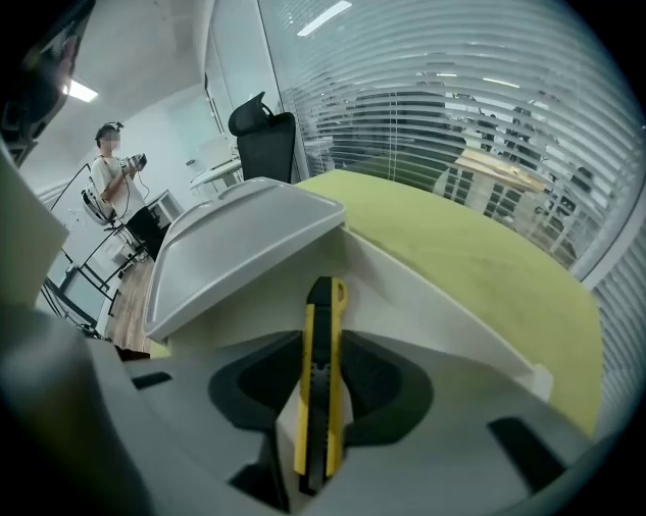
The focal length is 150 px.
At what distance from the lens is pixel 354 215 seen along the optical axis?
0.893 ft

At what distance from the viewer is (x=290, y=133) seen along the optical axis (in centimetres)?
51.3

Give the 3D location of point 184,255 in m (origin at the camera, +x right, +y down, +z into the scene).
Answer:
(-0.155, -0.002, 0.138)

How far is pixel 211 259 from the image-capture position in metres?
0.125

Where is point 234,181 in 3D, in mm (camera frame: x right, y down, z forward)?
(-713, -618, 1060)

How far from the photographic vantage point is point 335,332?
0.338 ft

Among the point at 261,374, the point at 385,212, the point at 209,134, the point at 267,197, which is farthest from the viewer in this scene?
the point at 209,134

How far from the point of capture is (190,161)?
211.4cm

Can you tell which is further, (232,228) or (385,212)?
(385,212)

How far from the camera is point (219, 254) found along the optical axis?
12.8 centimetres

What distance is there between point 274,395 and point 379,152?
515 mm

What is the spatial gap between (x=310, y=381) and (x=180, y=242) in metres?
0.217

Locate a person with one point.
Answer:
(110, 166)

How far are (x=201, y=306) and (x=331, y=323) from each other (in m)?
0.099

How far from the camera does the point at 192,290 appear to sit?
0.346 ft

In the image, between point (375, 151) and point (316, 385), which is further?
point (375, 151)

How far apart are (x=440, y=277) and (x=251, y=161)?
37.44 inches

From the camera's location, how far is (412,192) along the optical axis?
306mm

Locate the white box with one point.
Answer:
(423, 302)
